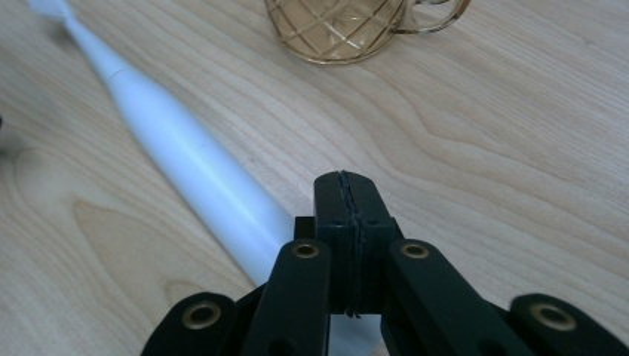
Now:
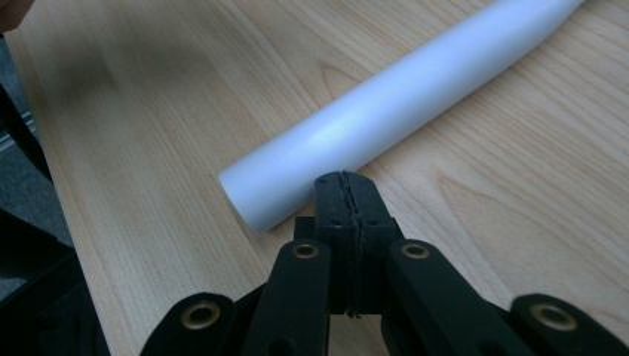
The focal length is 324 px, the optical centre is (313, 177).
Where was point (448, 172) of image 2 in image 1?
[83, 196]
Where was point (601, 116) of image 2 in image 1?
[206, 127]
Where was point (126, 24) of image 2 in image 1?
out of view
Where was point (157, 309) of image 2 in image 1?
out of view
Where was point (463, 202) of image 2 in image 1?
[91, 219]
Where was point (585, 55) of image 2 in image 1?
[203, 79]
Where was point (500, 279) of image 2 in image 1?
[110, 276]
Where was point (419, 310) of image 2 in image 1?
on the gripper
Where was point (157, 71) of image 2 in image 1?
out of view
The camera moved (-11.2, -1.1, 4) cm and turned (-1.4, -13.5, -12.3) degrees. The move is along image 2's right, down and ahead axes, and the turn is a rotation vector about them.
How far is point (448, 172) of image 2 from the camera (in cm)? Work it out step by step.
Match in image 1: (83, 196)
Lens distortion: small
With the camera's turn undone = (83, 196) rotated by (1.4, 13.5, 12.3) degrees = (184, 150)
Shift in x = 184 - 448 = -264 px
Pixels from centre = 184 - 313 = -129 px
Depth = (focal length * move right - pixels from centre * move ahead) / shift = (324 * (-11.2) - (-129) * 4) / (-264) = (-3628.8 - (-516)) / (-264) = -3112.8 / (-264) = 11.8 cm
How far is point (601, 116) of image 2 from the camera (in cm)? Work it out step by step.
Match in image 1: (206, 127)
Lens distortion: small
With the camera's turn undone = (206, 127) rotated by (1.4, 13.5, 12.3) degrees = (298, 108)
Shift in x = 298 - 601 = -303 px
Pixels from centre = 298 - 313 = -15 px
Depth = (focal length * move right - pixels from centre * move ahead) / shift = (324 * (-11.2) - (-15) * 4) / (-303) = (-3628.8 - (-60)) / (-303) = -3568.8 / (-303) = 11.8 cm
